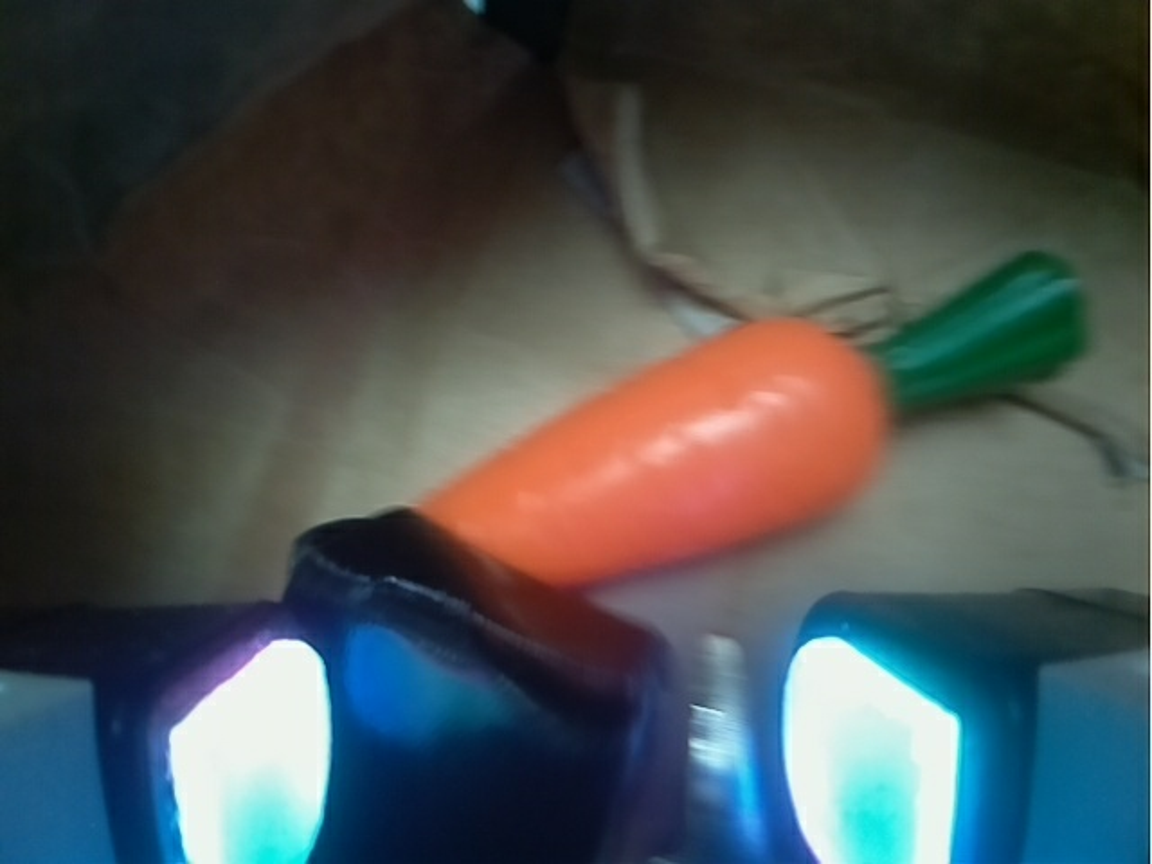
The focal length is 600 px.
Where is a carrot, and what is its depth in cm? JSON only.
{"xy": [746, 436], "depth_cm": 7.9}
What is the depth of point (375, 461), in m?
0.104
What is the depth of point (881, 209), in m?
0.110
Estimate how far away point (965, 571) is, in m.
0.094
